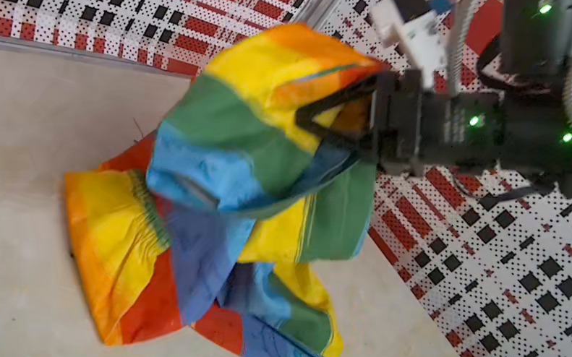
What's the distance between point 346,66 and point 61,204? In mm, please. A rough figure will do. 289 millimetres
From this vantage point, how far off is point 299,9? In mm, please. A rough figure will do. 901 millimetres
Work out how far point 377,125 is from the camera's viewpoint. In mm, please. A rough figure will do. 381 millimetres
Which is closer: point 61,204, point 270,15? point 61,204
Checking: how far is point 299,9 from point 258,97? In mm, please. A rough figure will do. 550 millimetres
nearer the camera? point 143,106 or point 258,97 point 258,97
